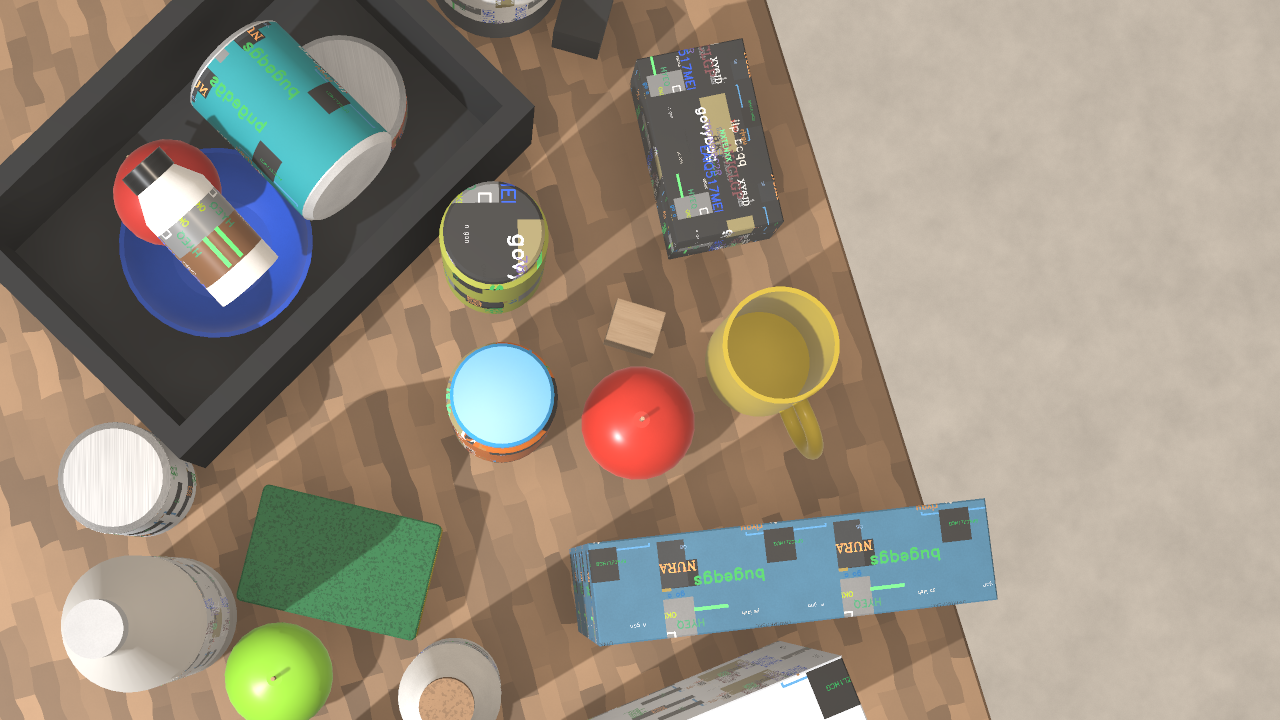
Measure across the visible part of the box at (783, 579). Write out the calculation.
Physical span ≈ 5.3 cm
Endpoints: (777, 522), (789, 623)
Span in pixels = √((789 − 777)² + (623 − 522)²) = 102 px
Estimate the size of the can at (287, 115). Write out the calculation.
Physical span ≈ 12.3 cm
Endpoints: (218, 46), (361, 190)
Span in pixels = √((361 − 218)² + (190 − 46)²) = 203 px
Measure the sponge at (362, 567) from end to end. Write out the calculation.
Physical span ≈ 11.5 cm
Endpoints: (250, 541), (429, 583)
Span in pixels = √((429 − 250)² + (583 − 541)²) = 184 px
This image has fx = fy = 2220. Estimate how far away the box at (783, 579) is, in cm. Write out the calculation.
Depth = focal length × physical span ÷ span in pixels = 2220 × 5.3 ÷ 102 = 115.4 cm
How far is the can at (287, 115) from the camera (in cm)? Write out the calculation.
Depth = focal length × physical span ÷ span in pixels = 2220 × 12.3 ÷ 203 = 134.5 cm
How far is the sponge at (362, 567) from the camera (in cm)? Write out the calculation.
Depth = focal length × physical span ÷ span in pixels = 2220 × 11.5 ÷ 184 = 138.8 cm
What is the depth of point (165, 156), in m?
1.322
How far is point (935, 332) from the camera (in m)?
2.406
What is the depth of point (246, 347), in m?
1.439
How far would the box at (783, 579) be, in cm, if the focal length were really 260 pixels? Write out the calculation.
Depth = focal length × physical span ÷ span in pixels = 260 × 5.3 ÷ 102 = 13.5 cm
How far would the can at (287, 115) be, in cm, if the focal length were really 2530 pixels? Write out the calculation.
Depth = focal length × physical span ÷ span in pixels = 2530 × 12.3 ÷ 203 = 153.3 cm
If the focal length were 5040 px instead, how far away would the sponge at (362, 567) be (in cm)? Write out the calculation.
Depth = focal length × physical span ÷ span in pixels = 5040 × 11.5 ÷ 184 = 315.0 cm
